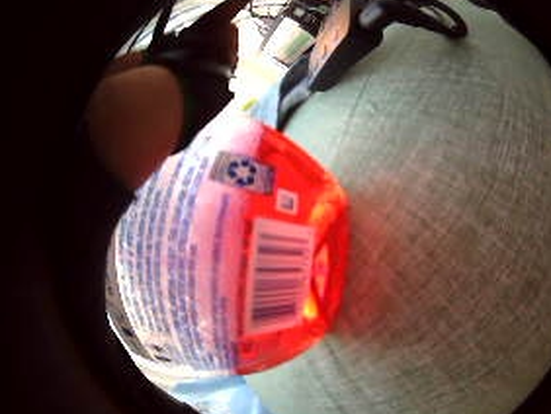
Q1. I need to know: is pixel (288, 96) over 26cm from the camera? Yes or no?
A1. No.

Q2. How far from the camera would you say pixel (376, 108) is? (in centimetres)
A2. Roughly 6.3cm.

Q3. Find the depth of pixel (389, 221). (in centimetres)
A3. Estimated at 5.1cm.

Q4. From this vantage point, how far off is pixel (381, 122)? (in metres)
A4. Pixel (381, 122) sits about 0.059m away.

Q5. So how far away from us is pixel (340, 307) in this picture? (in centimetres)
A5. 6.1cm from the camera.

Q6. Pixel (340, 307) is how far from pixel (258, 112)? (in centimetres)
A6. It comes to 24.1cm.

